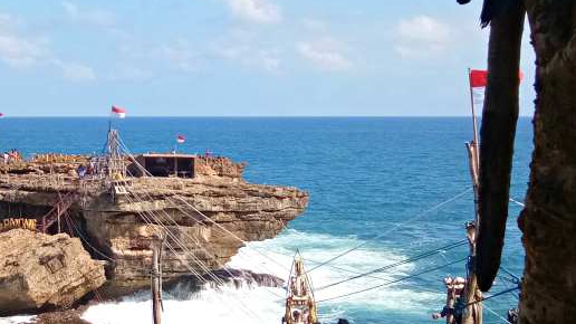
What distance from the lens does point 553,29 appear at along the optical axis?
208cm

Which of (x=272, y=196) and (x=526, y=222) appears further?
(x=272, y=196)

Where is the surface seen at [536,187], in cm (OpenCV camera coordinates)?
(54, 5, 206)

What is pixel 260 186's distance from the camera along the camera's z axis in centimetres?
3035

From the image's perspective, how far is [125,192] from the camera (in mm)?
27441

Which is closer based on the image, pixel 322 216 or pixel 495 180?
pixel 495 180

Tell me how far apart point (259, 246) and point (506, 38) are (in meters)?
41.9

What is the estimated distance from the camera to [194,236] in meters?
28.9

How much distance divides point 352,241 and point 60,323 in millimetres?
23992

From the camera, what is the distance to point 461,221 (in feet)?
175

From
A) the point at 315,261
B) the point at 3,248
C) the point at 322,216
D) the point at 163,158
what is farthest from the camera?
the point at 322,216

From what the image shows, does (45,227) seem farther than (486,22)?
Yes

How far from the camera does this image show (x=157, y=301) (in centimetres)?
1503

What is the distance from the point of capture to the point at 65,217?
28711 mm

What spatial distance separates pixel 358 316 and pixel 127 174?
29.0ft

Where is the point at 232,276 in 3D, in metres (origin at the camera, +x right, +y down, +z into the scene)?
(-2.04, 4.09, 31.91)

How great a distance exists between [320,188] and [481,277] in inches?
3077

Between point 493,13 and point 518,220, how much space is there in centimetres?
48

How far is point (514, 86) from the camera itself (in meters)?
2.21

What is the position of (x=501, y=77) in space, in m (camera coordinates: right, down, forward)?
(0.50, -0.20, 2.20)

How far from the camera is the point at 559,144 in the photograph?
78.7 inches

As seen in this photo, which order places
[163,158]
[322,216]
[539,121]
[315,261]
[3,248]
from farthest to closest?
[322,216], [315,261], [163,158], [3,248], [539,121]

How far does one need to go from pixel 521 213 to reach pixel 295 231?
1961 inches
